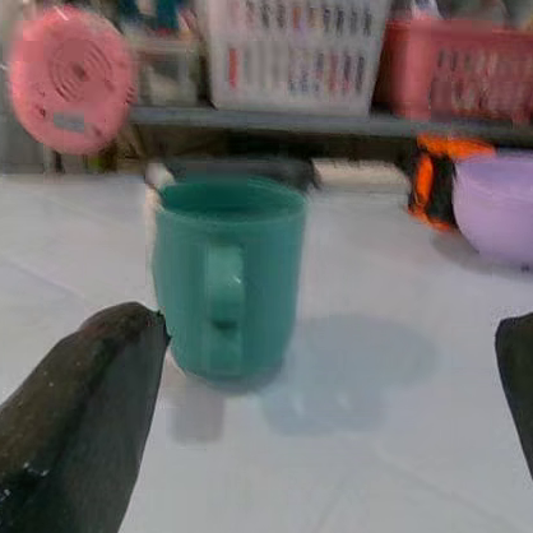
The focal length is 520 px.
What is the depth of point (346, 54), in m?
0.669
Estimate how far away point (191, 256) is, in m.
0.239
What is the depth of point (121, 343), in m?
0.076
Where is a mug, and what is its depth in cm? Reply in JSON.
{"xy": [227, 274], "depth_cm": 22.2}
